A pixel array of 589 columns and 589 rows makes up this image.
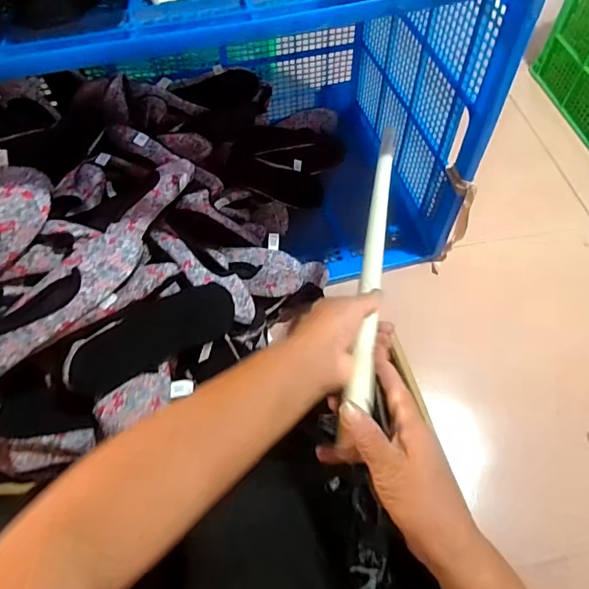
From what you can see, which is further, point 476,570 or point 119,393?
point 119,393

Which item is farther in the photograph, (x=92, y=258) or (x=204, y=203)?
(x=204, y=203)

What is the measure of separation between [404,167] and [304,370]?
79.0 centimetres

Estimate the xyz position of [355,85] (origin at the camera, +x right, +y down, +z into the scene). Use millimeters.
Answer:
(166, -566, 1184)

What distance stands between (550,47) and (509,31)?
93.3 centimetres

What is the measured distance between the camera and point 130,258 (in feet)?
2.01

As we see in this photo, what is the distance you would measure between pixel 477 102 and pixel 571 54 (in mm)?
789

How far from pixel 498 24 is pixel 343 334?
519 millimetres

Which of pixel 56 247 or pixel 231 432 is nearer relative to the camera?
pixel 231 432

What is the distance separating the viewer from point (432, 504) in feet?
1.18

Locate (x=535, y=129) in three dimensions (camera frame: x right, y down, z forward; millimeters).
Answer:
(707, -487, 1296)

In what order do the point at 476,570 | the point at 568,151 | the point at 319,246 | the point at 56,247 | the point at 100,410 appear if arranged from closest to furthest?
the point at 476,570, the point at 100,410, the point at 56,247, the point at 319,246, the point at 568,151

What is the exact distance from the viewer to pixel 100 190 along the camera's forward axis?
2.783 feet

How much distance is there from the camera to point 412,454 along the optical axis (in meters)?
0.37

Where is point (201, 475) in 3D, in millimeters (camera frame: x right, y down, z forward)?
(-67, 125, 366)

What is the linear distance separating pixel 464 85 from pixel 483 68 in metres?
0.06

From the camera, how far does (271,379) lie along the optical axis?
0.40 metres

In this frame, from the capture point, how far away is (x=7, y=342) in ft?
1.82

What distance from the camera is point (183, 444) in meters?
0.35

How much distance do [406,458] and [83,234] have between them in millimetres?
531

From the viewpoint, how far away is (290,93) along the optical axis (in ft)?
3.89

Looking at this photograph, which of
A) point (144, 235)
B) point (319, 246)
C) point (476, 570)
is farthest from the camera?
point (319, 246)

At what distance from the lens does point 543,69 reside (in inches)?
53.14
